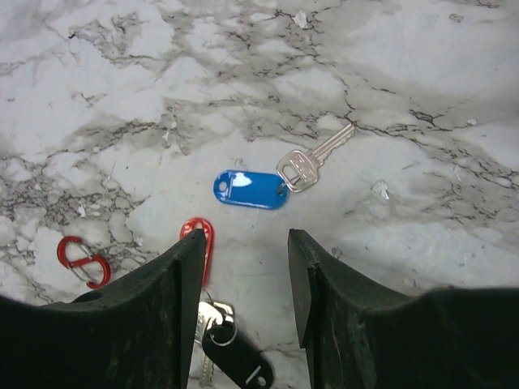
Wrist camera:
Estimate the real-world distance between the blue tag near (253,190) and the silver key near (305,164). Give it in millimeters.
A straight line from the blue tag near (253,190) to the silver key near (305,164) would be 36 mm long.
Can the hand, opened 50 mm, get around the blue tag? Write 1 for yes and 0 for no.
1
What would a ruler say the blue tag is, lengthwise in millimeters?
End to end, the blue tag spans about 49 mm.
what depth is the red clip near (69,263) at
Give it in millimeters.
In this image, the depth of the red clip near (69,263) is roughly 228 mm.
